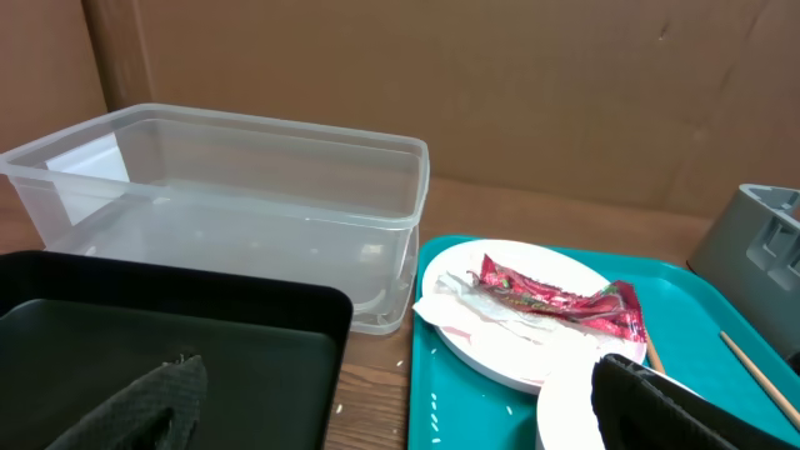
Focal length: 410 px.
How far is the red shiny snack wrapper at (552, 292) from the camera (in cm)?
32.1
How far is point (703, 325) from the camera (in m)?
0.38
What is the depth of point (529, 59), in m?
0.53
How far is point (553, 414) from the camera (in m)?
0.22
